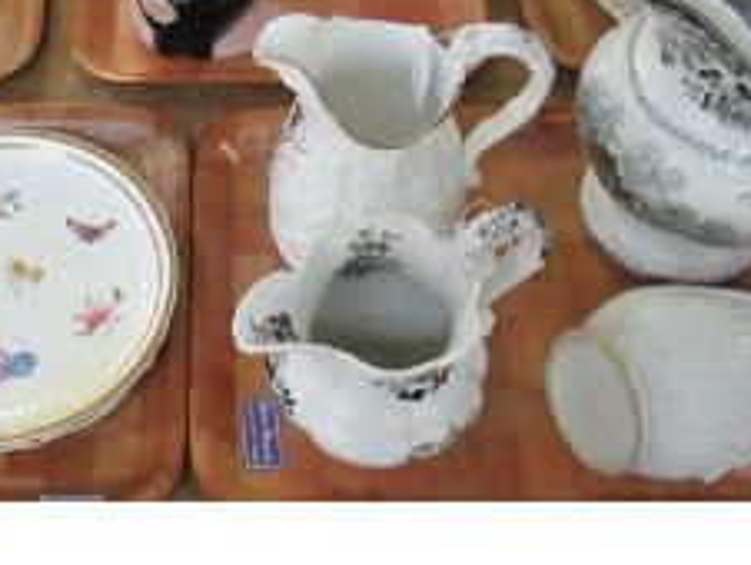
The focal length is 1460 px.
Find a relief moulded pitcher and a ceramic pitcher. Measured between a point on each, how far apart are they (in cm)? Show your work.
Relief moulded pitcher: pixel (387, 330), depth ≈ 81.6 cm
Ceramic pitcher: pixel (719, 373), depth ≈ 80.8 cm
Difference in the image plane ≈ 18.5 cm
Depth difference = 81.6 - 80.8 = 0.8 cm
Distance = sqrt(difference in the image plane^2 + depth difference^2) = sqrt(18.5^2 + 0.8^2) = 18.5 cm
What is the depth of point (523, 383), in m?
0.90
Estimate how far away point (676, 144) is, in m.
0.81
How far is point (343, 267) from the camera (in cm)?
80.1
